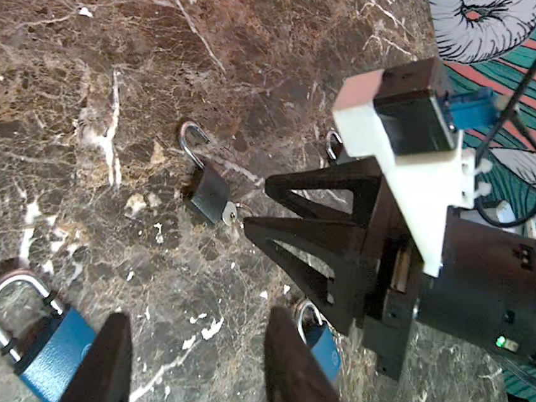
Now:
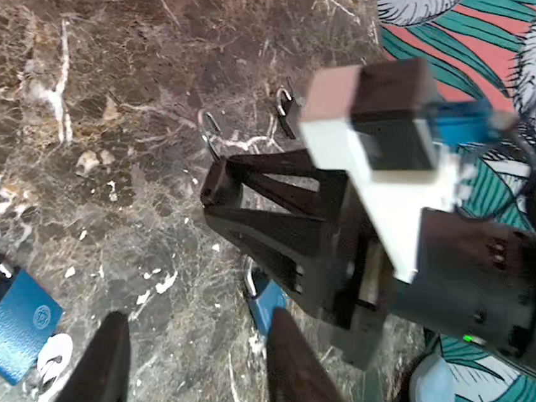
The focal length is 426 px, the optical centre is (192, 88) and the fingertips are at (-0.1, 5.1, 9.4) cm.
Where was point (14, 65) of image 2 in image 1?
[70, 113]
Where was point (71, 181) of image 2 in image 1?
[119, 222]
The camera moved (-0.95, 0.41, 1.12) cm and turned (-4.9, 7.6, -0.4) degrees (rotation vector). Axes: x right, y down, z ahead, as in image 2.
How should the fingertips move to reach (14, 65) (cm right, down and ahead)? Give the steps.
Same point in image 1: (70, 113)
Lens distortion: small, but non-square pixels can throw off triangulation
Estimated depth ≈ 23.7 cm
Right of the camera = (x − centre x) × depth ÷ focal length = (14 − 192) × 23.7 ÷ 426 = -9.9 cm
Down from the camera = (y − centre y) × depth ÷ focal length = (65 − 88) × 23.7 ÷ 426 = -1.3 cm
From the fingertips = (right, down, depth) − fingertips = (-9.9, -1.3, 23.7) − (-0.1, 5.1, 9.4) = (-9.8, -6.4, 14.3) cm
Between the fingers? no
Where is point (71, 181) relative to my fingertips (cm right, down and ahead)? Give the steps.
Same point in image 1: (119, 222)
Lens distortion: small
Corrected for the turn = (119, 222) rotated by (4.9, -7.6, 0.4) degrees = (61, 186)
Shift in x = 61 − 71 = -10 px
Pixels from centre = 61 − 192 = -131 px
Depth = (focal length × move right − pixels from centre × move ahead) ÷ shift = (426 × (-0.95) − (-131) × 1.12) ÷ (-10) = (-404.7 − (-146.72)) ÷ (-10) = -257.98 ÷ (-10) = 25.8 cm
Right of the camera ≈ -7.3 cm
Down from the camera ≈ 5.3 cm
From the fingertips = (right, down, depth) − fingertips = (-7.3, 5.3, 25.8) − (-0.1, 5.1, 9.4) = (-7.2, 0.2, 16.4) cm
Between the fingers? no
